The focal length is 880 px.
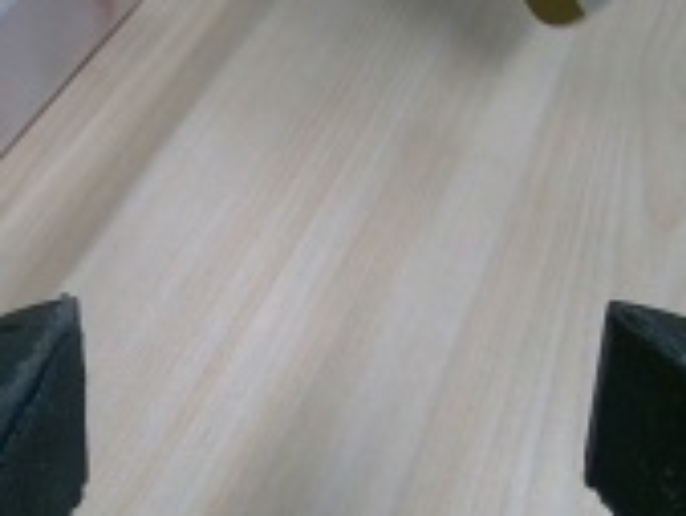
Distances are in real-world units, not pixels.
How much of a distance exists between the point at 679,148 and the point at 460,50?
6.4 centimetres

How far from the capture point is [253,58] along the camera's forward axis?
0.759 feet

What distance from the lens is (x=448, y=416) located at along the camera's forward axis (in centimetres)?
18.5

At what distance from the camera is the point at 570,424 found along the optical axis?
0.19 metres

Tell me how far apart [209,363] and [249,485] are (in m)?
0.03

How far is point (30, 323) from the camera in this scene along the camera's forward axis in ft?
0.30

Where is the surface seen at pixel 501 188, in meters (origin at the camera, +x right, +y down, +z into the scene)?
(0.039, -0.017, 0.224)

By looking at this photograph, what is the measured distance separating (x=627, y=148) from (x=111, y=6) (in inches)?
5.40

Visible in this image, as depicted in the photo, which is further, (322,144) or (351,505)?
(322,144)

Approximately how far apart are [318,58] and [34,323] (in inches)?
6.23

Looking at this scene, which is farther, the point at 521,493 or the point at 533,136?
the point at 533,136

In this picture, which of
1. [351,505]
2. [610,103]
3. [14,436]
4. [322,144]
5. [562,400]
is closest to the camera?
[14,436]

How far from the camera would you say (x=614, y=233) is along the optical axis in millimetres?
224

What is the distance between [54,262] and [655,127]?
0.16 meters

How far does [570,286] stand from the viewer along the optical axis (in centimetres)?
21.1

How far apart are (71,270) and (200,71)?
6.8 cm

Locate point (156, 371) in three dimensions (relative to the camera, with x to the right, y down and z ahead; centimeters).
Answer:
(-3.8, 2.3, 17.6)

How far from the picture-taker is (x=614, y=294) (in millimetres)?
213

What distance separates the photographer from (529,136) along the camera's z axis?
23.7 cm

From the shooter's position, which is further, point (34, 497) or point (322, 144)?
point (322, 144)

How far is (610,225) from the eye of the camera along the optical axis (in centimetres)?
22.5

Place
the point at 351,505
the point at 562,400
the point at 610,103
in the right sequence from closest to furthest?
the point at 351,505
the point at 562,400
the point at 610,103

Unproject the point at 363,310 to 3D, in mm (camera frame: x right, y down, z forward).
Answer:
(4, 12, 195)
